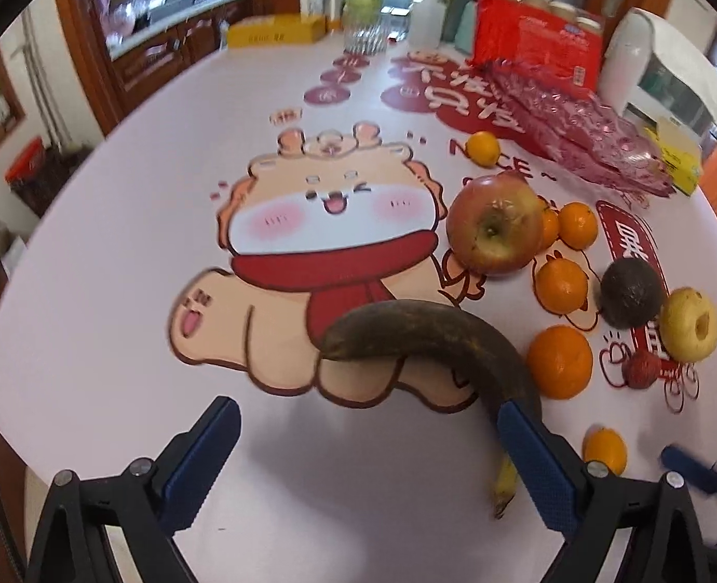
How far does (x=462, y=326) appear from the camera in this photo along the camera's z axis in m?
0.160

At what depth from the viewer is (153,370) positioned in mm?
169

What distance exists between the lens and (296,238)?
22.1 cm

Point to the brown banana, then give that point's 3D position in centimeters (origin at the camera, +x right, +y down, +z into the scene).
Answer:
(434, 343), at (3.9, 2.7, 16.0)

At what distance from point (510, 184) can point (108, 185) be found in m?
0.378

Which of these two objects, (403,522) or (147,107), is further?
(147,107)

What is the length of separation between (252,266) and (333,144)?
0.149 metres

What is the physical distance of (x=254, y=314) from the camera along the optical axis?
7.52 inches

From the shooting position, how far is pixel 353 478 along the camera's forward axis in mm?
147

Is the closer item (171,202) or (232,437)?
(232,437)

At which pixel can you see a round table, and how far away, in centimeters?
(107, 281), 19.9 centimeters

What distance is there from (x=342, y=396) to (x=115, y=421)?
15.4 cm

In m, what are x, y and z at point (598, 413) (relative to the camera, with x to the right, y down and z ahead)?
(0.169, 0.083, 0.165)

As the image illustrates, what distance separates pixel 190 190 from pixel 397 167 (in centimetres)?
18.4

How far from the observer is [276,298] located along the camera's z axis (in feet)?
0.647

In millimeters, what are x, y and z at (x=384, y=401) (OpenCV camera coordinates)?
(14, 61, 169)

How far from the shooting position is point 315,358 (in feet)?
0.590

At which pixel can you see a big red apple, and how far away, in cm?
(495, 224), 17.0 cm

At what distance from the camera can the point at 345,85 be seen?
353 mm

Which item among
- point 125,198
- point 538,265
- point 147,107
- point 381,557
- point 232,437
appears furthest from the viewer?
point 147,107
